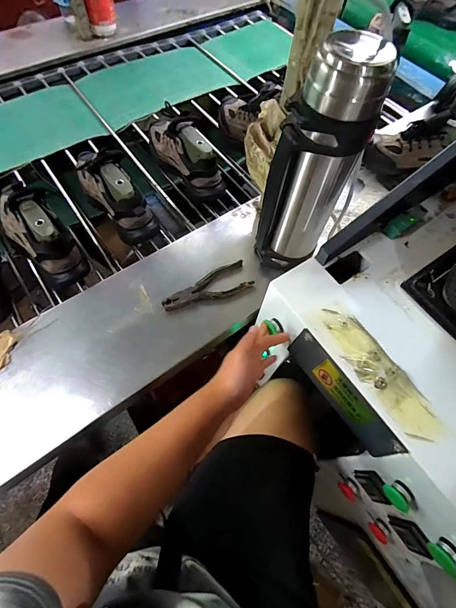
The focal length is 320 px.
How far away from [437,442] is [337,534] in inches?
36.97

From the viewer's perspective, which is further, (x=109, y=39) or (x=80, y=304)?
(x=109, y=39)

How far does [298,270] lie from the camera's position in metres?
0.528

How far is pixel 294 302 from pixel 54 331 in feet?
1.489

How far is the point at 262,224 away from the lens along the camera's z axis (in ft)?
2.046

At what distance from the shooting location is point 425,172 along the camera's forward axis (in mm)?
516

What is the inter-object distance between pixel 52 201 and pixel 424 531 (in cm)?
126.2

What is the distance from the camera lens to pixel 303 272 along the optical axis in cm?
52.7

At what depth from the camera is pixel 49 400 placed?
56.2cm

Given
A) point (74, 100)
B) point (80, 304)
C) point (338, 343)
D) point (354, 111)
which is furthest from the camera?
point (74, 100)

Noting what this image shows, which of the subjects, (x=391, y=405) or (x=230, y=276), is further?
(x=230, y=276)

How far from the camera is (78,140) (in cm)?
93.8

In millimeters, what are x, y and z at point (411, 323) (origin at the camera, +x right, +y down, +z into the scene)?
(287, 29, 507)

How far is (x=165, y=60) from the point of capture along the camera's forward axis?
1.174m

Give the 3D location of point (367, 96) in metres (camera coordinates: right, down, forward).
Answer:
(0.174, -0.260, 0.397)

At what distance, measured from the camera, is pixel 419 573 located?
70.1 cm

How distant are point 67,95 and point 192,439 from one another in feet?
3.955

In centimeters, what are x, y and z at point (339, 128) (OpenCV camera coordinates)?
(14.9, -23.7, 42.6)

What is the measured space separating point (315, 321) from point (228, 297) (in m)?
0.218

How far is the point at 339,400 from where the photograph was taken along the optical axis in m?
0.505

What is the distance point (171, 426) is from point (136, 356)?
0.229m

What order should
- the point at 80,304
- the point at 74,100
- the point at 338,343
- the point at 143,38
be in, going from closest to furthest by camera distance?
the point at 338,343 → the point at 80,304 → the point at 74,100 → the point at 143,38

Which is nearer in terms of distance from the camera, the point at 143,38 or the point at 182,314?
the point at 182,314
